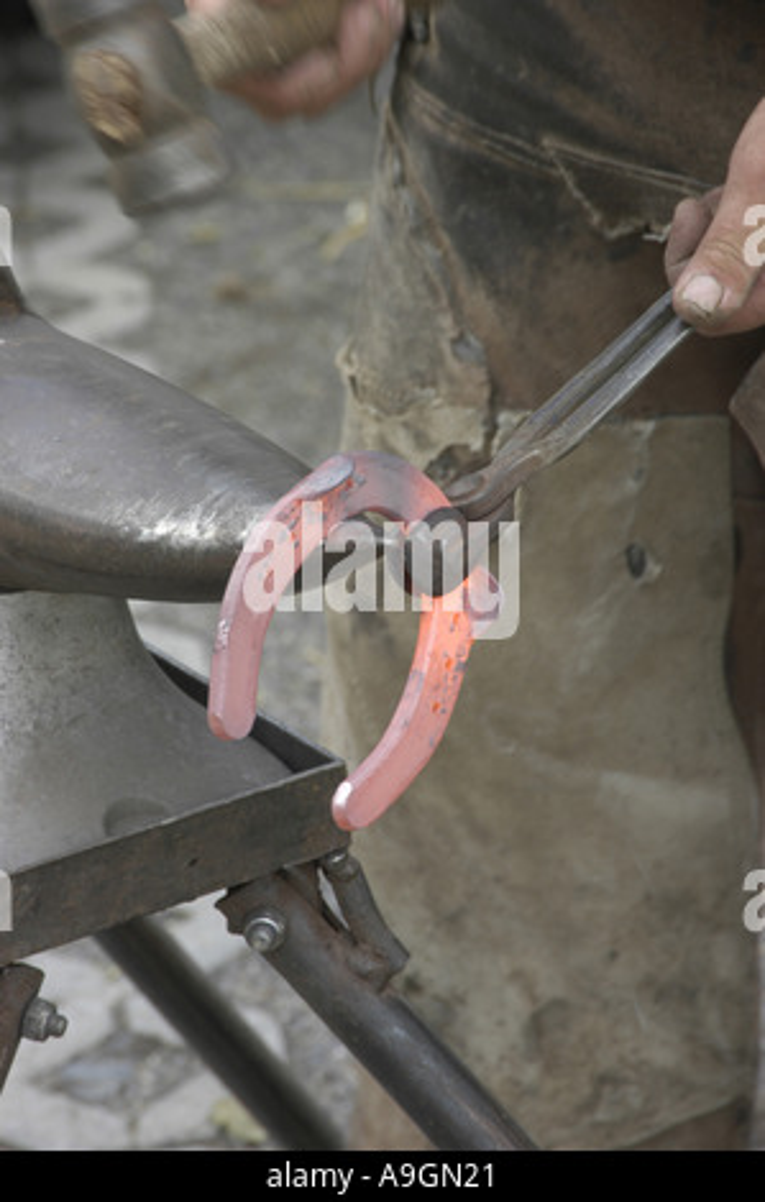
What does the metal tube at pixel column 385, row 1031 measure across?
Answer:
0.03 metres.
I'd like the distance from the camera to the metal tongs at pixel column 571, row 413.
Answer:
1.20 metres.
